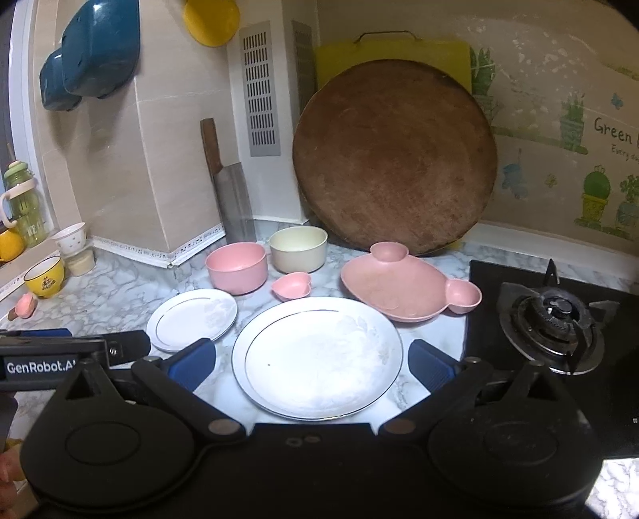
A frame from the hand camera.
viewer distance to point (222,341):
16 in
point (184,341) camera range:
16 in
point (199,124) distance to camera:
20 in
